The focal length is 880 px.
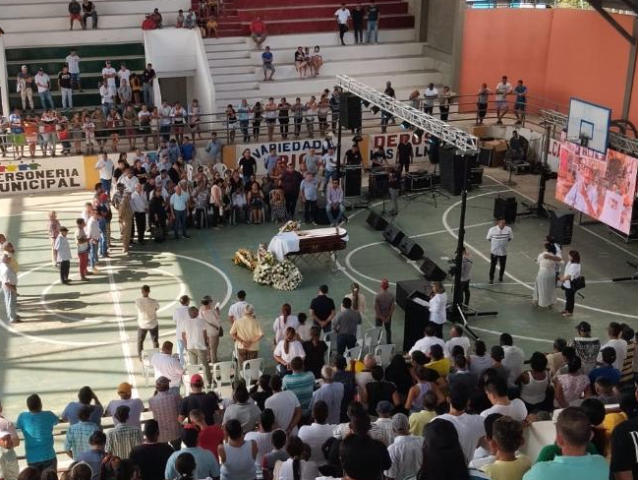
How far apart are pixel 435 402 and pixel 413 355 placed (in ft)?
8.56

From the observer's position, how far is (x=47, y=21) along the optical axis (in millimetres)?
32157

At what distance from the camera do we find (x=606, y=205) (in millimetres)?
20347

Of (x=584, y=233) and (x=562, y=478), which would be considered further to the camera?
(x=584, y=233)

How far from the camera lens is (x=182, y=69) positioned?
107 ft

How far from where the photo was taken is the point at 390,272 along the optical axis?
19322mm

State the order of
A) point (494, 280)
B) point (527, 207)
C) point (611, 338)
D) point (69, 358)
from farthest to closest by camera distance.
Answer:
1. point (527, 207)
2. point (494, 280)
3. point (69, 358)
4. point (611, 338)

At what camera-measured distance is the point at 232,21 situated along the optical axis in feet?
114

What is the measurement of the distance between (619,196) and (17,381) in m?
13.3

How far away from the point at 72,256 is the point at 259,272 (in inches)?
190

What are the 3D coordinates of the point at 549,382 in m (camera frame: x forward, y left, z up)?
(11.05, -2.83, -1.76)

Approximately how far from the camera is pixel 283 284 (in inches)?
722

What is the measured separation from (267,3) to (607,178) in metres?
19.5

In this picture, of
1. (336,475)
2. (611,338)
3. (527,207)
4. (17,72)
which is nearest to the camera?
(336,475)

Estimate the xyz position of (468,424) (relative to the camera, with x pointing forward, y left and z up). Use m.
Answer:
(7.66, -1.28, -1.59)

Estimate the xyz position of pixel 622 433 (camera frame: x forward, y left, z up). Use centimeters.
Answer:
(496, -167, -107)

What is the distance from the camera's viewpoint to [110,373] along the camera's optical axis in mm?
14667

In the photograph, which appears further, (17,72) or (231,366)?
(17,72)

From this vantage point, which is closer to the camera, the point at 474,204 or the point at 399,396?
the point at 399,396

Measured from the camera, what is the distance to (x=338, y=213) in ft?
73.6

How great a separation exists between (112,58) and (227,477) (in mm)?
26417

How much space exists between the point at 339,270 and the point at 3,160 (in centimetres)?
1139

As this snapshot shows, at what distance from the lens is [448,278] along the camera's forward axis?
61.7 feet
